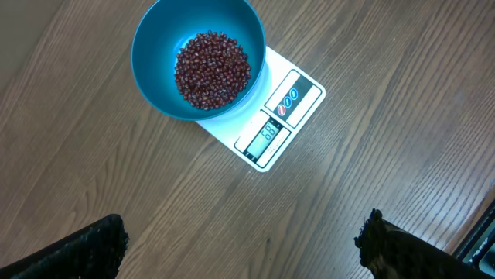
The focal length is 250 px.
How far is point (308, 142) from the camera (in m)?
0.371
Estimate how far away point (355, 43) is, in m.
0.370
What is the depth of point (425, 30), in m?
0.357
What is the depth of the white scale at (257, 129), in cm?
35.7
